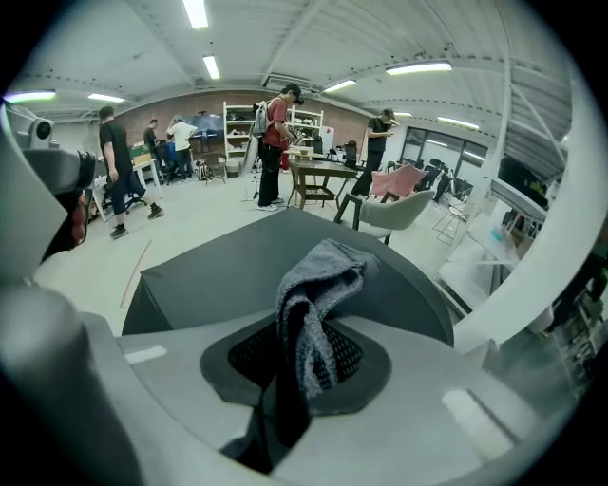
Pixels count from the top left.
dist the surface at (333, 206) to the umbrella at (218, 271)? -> Roughly 2.084 m.
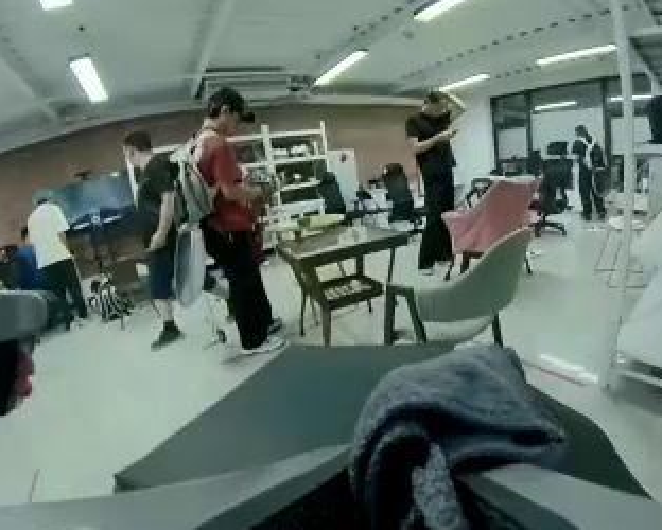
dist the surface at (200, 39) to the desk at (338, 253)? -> Roughly 3.370 m.
